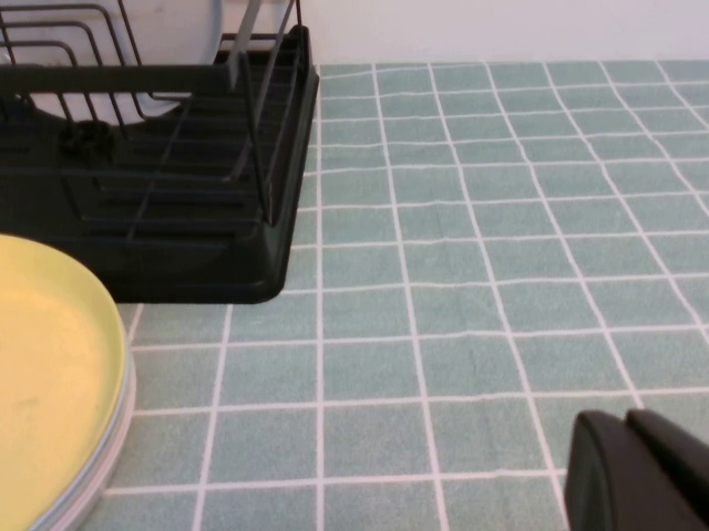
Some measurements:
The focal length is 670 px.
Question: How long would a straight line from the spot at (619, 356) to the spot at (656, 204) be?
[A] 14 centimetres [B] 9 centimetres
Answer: [A] 14 centimetres

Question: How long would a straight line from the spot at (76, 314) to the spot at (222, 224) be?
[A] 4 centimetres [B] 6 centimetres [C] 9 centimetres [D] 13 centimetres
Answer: [C] 9 centimetres

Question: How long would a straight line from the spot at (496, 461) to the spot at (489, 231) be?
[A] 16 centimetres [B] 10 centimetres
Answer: [A] 16 centimetres

